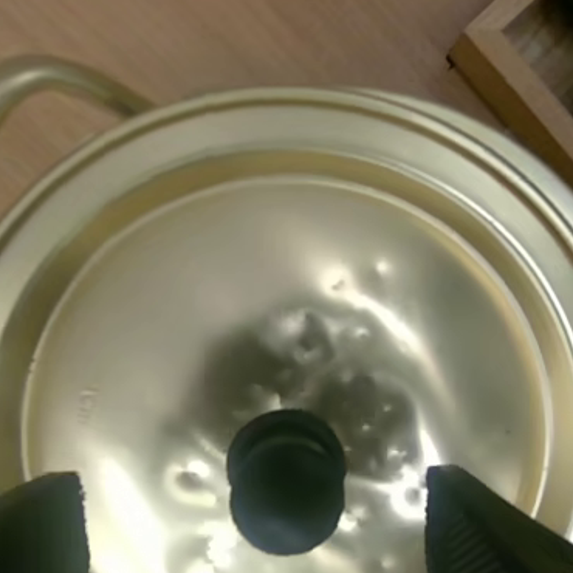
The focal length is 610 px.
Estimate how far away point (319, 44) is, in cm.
20.3
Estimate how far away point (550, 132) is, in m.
0.18
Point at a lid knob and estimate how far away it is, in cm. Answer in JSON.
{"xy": [287, 468], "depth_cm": 12.2}
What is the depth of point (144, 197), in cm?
14.0
